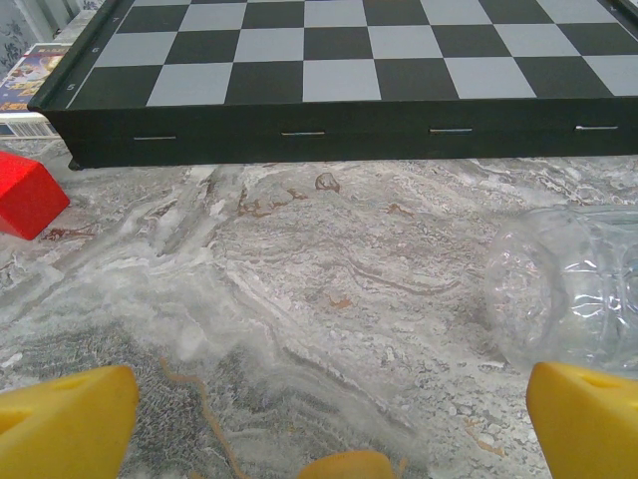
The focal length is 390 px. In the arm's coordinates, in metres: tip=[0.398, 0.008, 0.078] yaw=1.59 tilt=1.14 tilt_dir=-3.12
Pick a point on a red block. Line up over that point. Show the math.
Red block: at (32, 199)
Where the gripper would land: (329, 446)
Gap right in the picture: about -0.146 m
Gap up in the picture: about 0.104 m
Picture right, in the arm's axes = (cos(yaw), sin(yaw)) = (cos(1.59), sin(1.59)) = (-0.019, 1.000)
Picture up, in the arm's axes = (-sin(yaw), cos(yaw)) = (-1.000, -0.019)
Move = gap right * picture right + gap up * picture up = -0.146 * (-0.019, 1.000) + 0.104 * (-1.000, -0.019) = (-0.101, -0.148) m
Goal = tip + move = (0.398, 0.008) + (-0.101, -0.148) = (0.297, -0.140) m
Length of the move = sqrt((-0.101)^2 + (-0.148)^2) = 0.179 m
Lined up already (within 0.02 m)? 0.179 >= 0.02, so no
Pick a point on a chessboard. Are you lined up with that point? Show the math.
Chessboard: at (166, 82)
Where the gripper would land: (329, 446)
Gap right in the picture: about -0.087 m
Gap up in the picture: about 0.167 m
Picture right, in the arm's axes = (cos(yaw), sin(yaw)) = (cos(1.59), sin(1.59)) = (-0.019, 1.000)
Picture up, in the arm's axes = (-sin(yaw), cos(yaw)) = (-1.000, -0.019)
Move = gap right * picture right + gap up * picture up = -0.087 * (-0.019, 1.000) + 0.167 * (-1.000, -0.019) = (-0.165, -0.090) m
Goal = tip + move = (0.398, 0.008) + (-0.165, -0.090) = (0.233, -0.082) m
Length of the move = sqrt((-0.165)^2 + (-0.090)^2) = 0.188 m
Lined up (within 0.02 m)? 0.188 >= 0.02, so no
